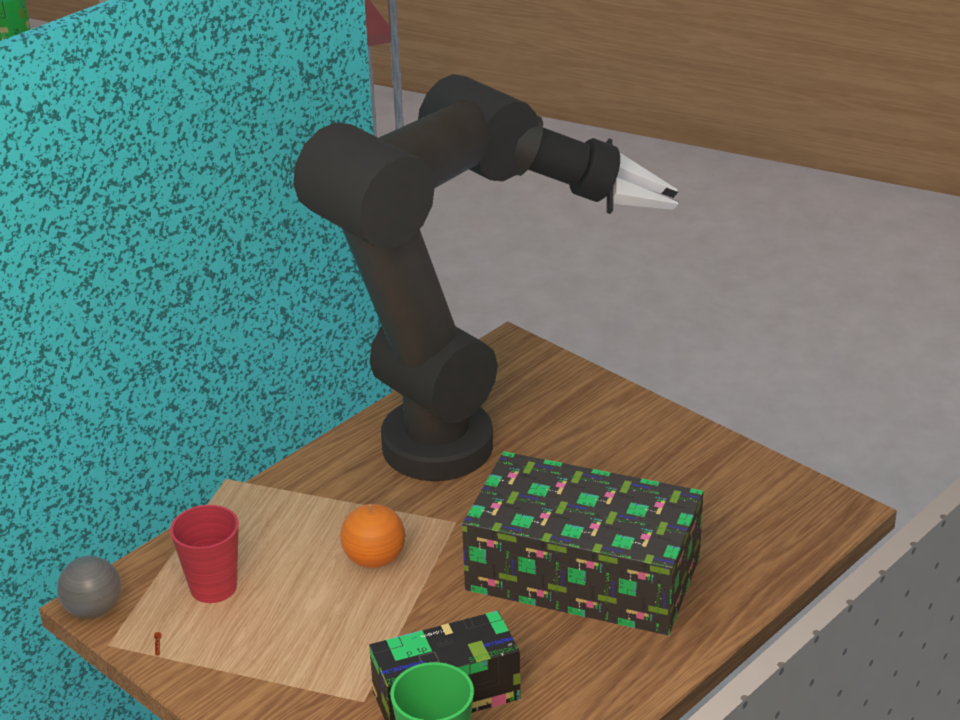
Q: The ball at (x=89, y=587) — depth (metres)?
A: 1.82 metres
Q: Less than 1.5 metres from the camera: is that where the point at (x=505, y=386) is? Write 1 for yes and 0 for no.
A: 0
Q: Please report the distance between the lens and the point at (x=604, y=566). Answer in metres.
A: 1.79 metres
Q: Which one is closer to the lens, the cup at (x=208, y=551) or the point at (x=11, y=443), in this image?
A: the cup at (x=208, y=551)
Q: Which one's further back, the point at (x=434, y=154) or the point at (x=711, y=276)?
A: the point at (x=711, y=276)
